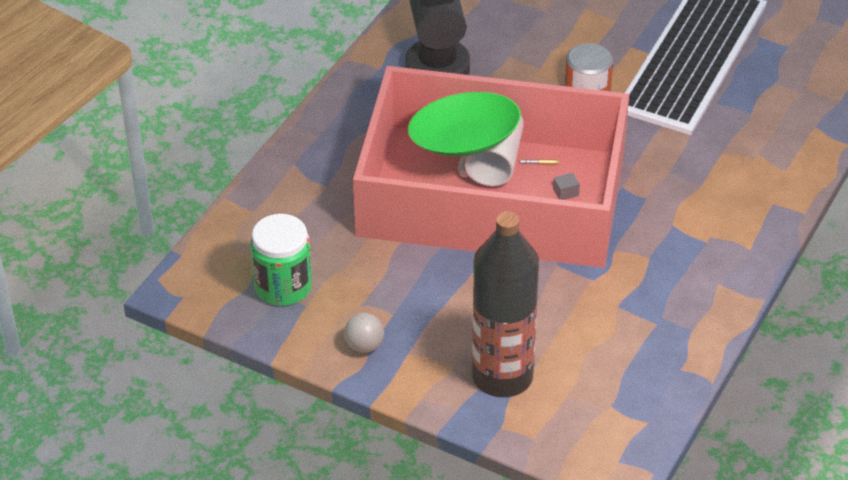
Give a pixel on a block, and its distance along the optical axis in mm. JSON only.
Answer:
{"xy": [566, 186], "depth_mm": 3176}

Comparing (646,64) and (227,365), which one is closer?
(646,64)

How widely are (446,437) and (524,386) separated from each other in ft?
0.455

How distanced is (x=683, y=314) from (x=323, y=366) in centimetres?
53.2

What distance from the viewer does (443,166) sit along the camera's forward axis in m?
3.246

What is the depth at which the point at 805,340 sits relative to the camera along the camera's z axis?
3893 mm

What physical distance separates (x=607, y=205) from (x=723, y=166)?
0.313 metres

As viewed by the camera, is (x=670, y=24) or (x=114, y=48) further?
(x=114, y=48)

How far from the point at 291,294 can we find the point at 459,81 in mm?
453

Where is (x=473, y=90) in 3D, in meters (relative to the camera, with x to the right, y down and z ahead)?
(0.077, -0.233, 3.226)

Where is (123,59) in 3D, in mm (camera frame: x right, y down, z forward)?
(-546, -328, 3767)

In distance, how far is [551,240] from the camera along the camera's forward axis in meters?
3.073

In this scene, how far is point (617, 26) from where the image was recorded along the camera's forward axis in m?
3.487

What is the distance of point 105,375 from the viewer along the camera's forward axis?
3.843m

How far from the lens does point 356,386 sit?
2.934 meters

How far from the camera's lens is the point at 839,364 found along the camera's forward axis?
385.1 cm

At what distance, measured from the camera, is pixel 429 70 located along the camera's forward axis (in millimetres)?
3358

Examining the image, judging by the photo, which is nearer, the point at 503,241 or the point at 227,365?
the point at 503,241

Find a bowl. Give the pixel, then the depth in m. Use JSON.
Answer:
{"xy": [464, 123], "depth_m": 3.192}
